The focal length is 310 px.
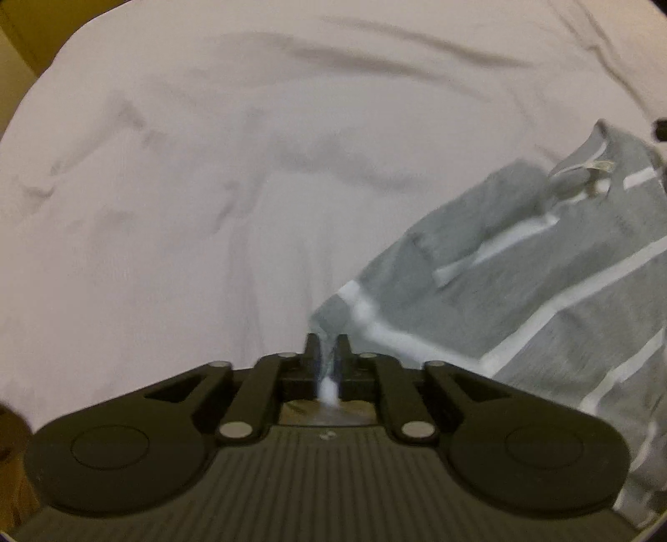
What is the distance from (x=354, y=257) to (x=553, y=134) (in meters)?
0.217

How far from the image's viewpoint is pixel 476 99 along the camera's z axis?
22.0cm

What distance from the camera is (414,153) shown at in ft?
0.668

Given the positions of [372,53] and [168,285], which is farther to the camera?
[372,53]

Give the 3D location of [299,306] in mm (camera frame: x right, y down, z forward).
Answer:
(-19, 18, 178)

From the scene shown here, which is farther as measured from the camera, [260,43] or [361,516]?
[260,43]

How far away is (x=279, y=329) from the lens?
17.4 centimetres

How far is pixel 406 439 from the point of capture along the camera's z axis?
56 mm

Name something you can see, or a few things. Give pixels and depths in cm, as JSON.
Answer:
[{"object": "white-sheeted bed", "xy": [209, 188], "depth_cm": 20.9}]

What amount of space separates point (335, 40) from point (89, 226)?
0.298m

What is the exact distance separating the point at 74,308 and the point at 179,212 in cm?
12.4

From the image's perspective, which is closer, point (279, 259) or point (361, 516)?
point (361, 516)

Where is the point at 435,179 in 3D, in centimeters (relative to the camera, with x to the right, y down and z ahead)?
(7.0, -6.3, 19.5)

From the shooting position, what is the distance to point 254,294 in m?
0.182

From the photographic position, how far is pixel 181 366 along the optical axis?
17.0 centimetres

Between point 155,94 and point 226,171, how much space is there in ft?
0.537

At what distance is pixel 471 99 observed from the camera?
220 millimetres

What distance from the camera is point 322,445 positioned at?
56mm
